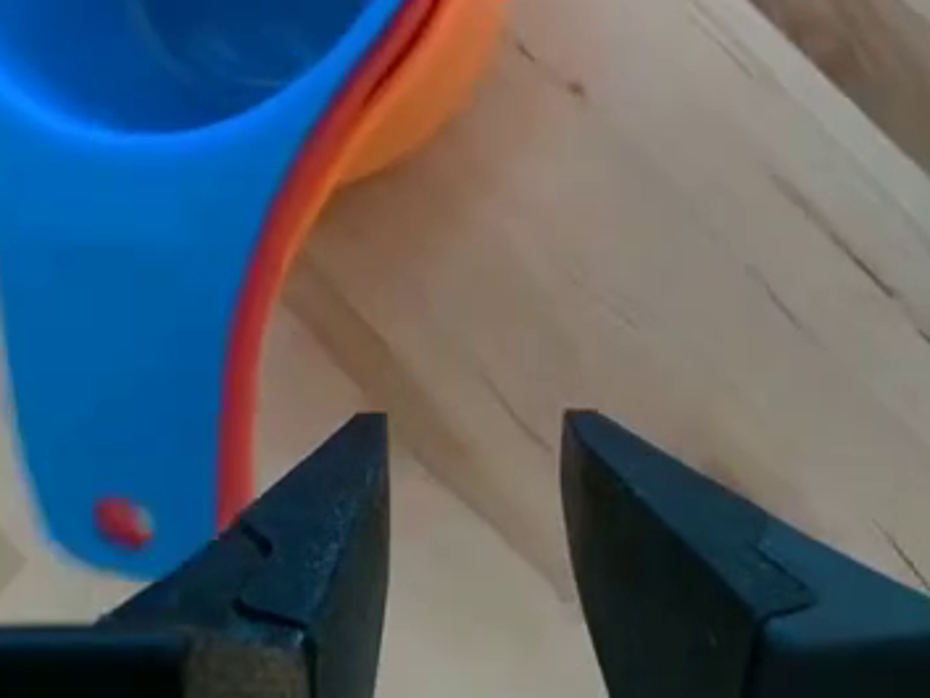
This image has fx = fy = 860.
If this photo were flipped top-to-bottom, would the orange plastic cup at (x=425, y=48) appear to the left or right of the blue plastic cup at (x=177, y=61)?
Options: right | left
right
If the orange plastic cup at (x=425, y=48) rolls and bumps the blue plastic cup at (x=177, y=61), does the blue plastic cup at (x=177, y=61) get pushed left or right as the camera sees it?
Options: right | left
left
